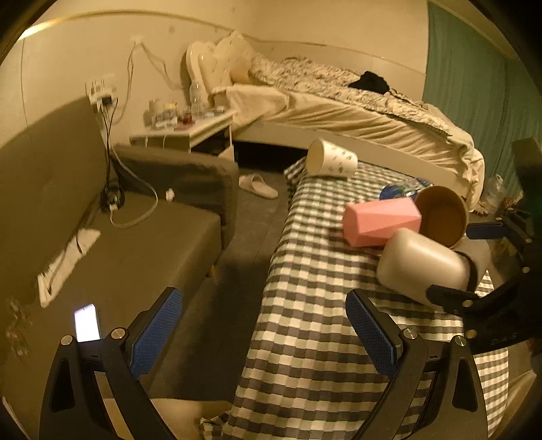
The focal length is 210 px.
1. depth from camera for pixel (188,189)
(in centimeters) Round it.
63 cm
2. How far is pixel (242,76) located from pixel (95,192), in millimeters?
1310 mm
